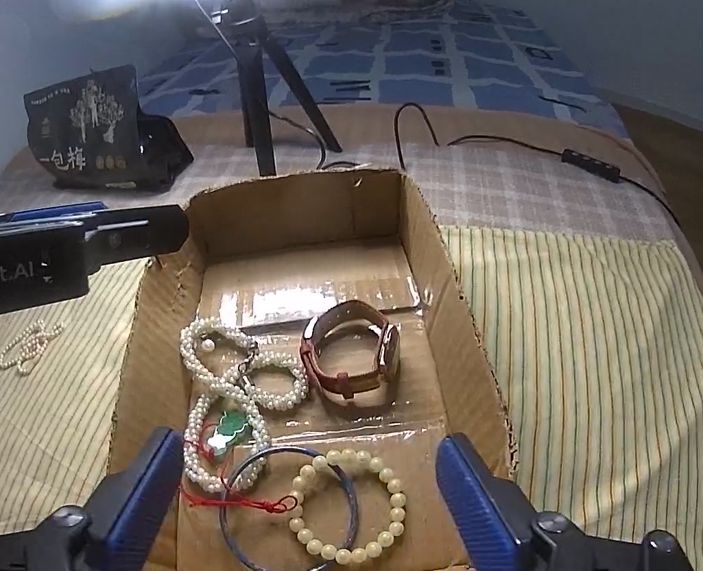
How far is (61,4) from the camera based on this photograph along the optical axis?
0.565 meters

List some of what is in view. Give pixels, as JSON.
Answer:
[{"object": "stray pearl strand", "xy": [28, 348]}]

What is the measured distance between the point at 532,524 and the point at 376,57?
0.819m

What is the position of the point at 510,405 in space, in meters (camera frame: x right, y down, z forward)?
(0.096, 0.069, 0.232)

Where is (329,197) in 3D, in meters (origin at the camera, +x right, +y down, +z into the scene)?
(-0.015, -0.065, 0.307)

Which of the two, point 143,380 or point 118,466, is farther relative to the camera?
point 143,380

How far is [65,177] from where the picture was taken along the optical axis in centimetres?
44.1

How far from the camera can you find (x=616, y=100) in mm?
1374

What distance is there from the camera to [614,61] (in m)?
1.256

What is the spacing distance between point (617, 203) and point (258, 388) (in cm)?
37.7

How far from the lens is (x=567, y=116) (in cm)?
52.8

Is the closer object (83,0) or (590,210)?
(590,210)

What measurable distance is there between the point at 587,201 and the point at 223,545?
1.355 feet

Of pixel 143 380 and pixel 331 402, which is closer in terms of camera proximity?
pixel 143 380

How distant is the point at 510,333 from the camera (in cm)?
26.6

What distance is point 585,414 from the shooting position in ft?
0.727

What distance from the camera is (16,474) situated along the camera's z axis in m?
0.207

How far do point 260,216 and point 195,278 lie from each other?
67mm
